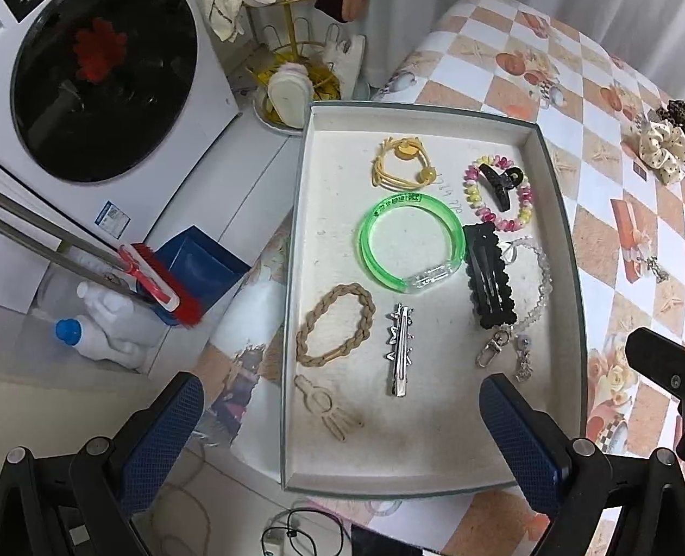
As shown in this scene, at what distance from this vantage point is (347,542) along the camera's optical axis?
639 mm

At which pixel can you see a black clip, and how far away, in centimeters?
[488, 283], 23.1 centimeters

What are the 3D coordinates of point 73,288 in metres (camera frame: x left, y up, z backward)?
(0.662, -0.024, -0.632)

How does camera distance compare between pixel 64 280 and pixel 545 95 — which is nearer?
pixel 545 95

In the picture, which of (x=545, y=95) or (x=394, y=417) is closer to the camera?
(x=394, y=417)

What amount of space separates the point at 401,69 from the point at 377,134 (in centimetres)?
13.2

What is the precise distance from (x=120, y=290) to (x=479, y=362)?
713mm

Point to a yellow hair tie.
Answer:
(400, 161)

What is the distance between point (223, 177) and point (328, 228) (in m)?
0.824

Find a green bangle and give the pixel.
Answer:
(411, 242)

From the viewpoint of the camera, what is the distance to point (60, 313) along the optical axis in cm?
61.8

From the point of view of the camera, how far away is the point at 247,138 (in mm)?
993

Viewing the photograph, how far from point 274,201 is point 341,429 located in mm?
805

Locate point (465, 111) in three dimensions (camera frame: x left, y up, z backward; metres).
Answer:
(-0.108, 0.146, -0.254)

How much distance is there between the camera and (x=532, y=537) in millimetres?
179

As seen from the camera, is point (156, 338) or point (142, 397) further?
point (156, 338)

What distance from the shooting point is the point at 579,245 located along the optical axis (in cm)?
25.4

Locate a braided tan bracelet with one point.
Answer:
(335, 324)

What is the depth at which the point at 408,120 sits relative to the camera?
26.9cm

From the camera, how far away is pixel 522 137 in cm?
26.8

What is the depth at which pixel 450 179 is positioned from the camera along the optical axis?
0.267 metres

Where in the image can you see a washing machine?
(82,71)

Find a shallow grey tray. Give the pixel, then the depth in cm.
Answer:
[559,215], 23.0 cm
